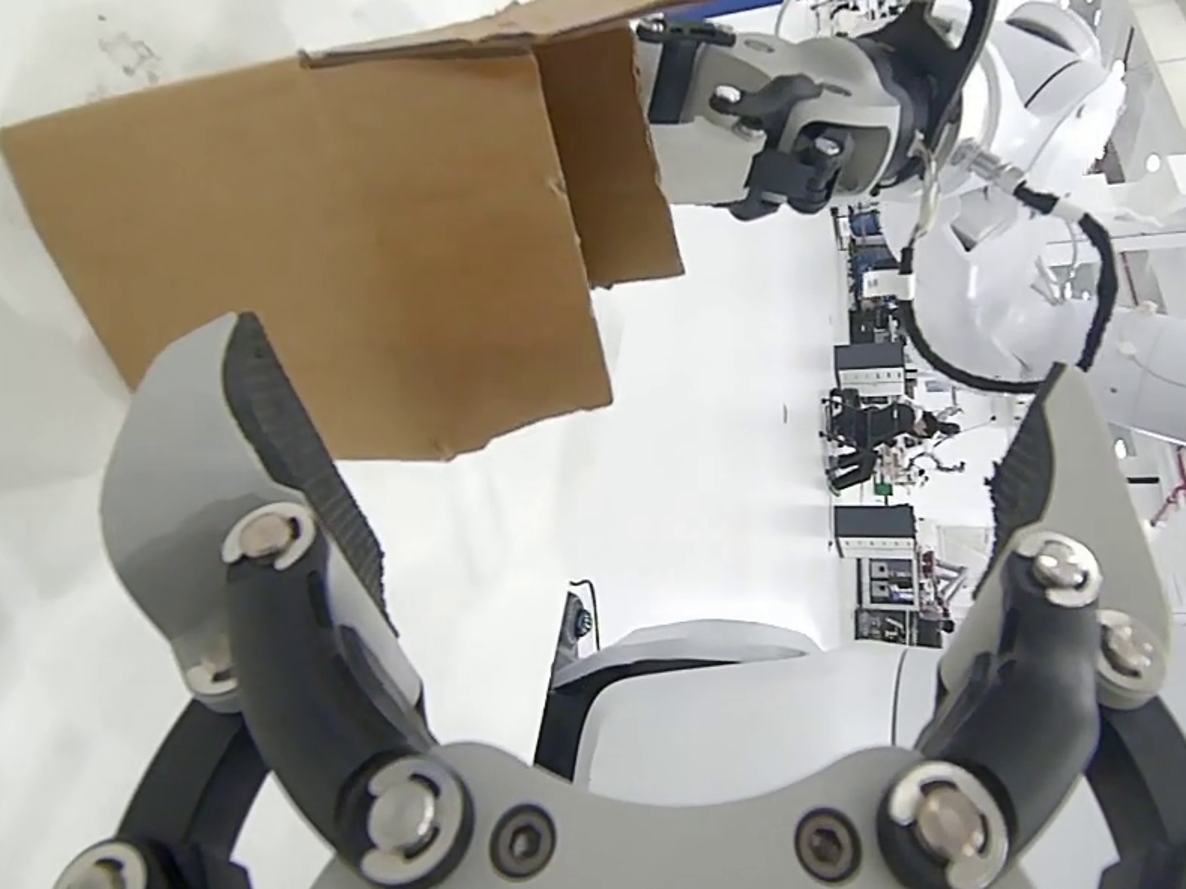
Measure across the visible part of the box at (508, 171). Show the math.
Real size ≈ 8.4 cm
Opposite edges: (468, 23), (574, 410)
Size in pixels = √((574 − 468)² + (410 − 23)²) = 401 px
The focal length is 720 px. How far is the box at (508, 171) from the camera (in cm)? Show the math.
Distance = focal length × real size ÷ size in pixels = 720 × 8.4 ÷ 401 = 15.1 cm
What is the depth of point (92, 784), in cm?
14.5
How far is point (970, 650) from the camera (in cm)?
8.2
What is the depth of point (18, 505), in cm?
13.7
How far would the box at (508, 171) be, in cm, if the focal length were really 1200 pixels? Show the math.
Distance = focal length × real size ÷ size in pixels = 1200 × 8.4 ÷ 401 = 25.1 cm
